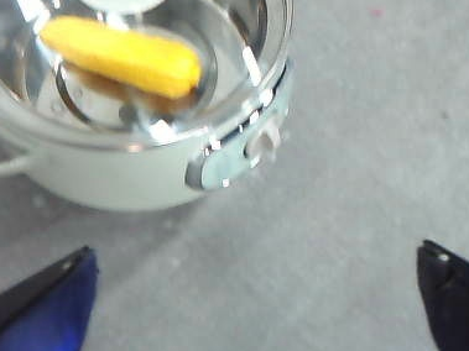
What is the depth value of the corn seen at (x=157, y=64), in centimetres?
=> Depth: 42.7 centimetres.
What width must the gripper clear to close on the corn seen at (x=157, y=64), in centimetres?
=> I'd put it at 3.8 centimetres.
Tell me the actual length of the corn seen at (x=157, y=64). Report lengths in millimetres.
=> 129 millimetres, roughly.
